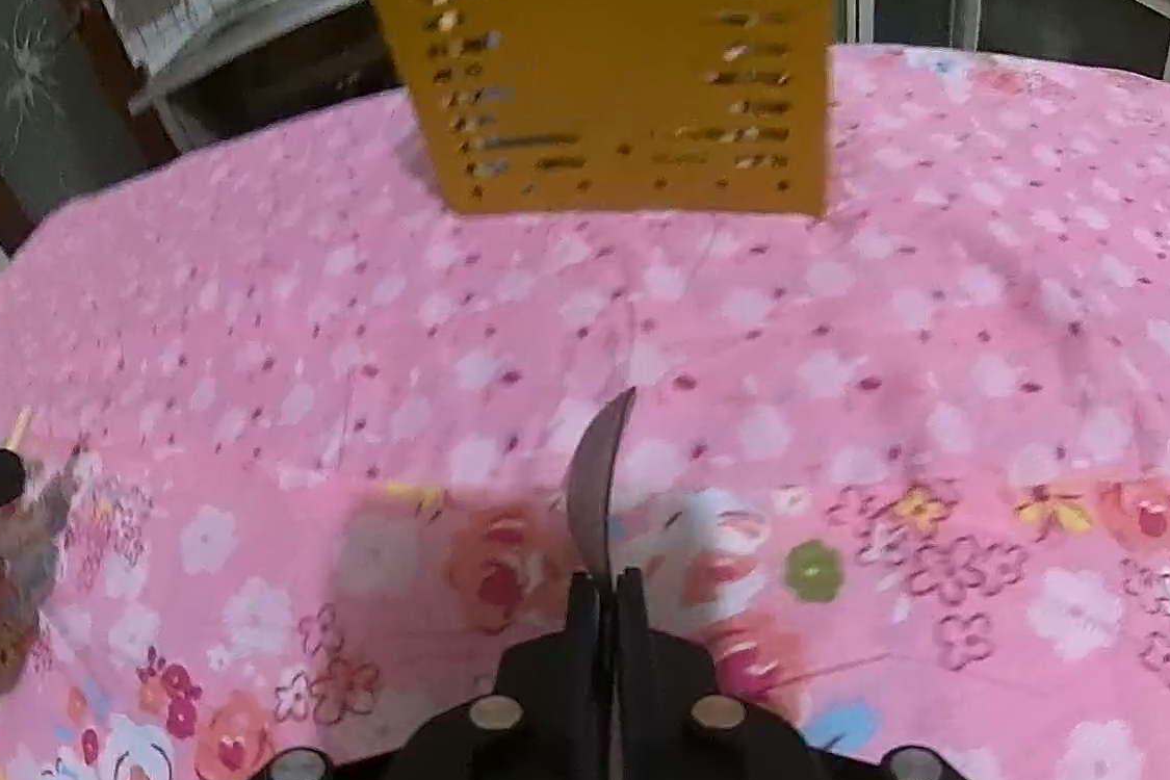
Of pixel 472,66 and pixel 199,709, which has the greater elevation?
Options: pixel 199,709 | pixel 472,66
pixel 472,66

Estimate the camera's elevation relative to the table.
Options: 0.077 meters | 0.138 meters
0.138 meters

